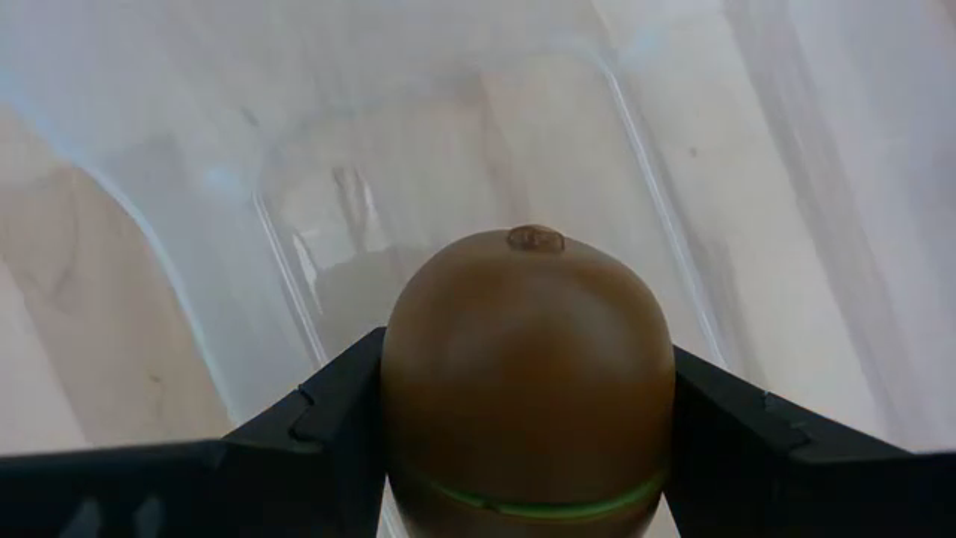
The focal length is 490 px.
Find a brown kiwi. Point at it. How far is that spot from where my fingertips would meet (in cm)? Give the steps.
Where the fingertips would meet: pixel (526, 358), depth ≈ 11.0 cm
Brown kiwi: pixel (529, 357), depth ≈ 6.7 cm
Forward = object depth - fingertip depth = 6.7 - 11.0 = -4.3 cm
Right of the fingertips ≈ -0.3 cm
Down from the fingertips ≈ -0.7 cm
Distance = √(forward² + right² + down²) = √((-4.3)² + (-0.3)² + (-0.7)²) = 4.4 cm
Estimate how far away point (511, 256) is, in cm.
7.6
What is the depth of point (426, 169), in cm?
14.2
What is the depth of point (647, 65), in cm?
15.6
